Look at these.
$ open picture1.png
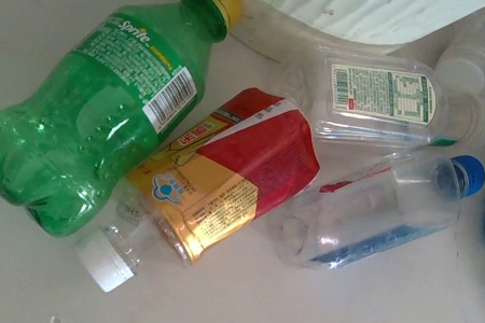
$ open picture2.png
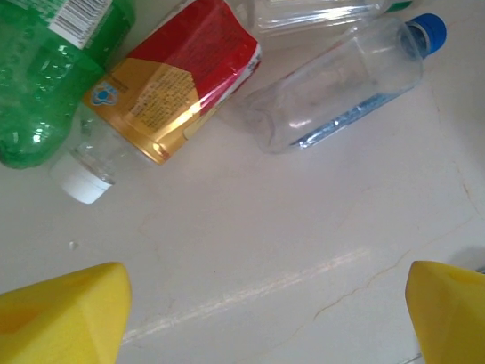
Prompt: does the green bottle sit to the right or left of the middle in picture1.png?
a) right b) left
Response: b) left

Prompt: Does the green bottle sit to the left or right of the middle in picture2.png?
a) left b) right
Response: a) left

